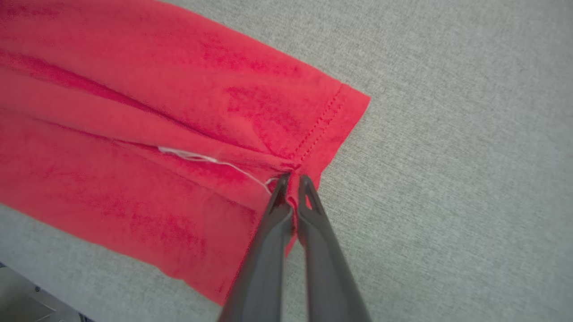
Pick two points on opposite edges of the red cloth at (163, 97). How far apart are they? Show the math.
Actual span: about 13.3 cm
Opposite edges: (96, 243), (201, 16)
Span in the image = sqrt((201 - 96)^2 + (243 - 16)^2) = 250 px
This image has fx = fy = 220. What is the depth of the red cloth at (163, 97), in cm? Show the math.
Distance = focal length * actual span / span in the image = 220 * 13.3 / 250 = 11.7 cm
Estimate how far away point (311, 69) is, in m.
0.12
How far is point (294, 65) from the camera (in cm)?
12.0
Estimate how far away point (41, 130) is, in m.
0.12
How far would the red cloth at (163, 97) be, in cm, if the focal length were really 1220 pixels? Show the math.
Distance = focal length * actual span / span in the image = 1220 * 13.3 / 250 = 64.9 cm
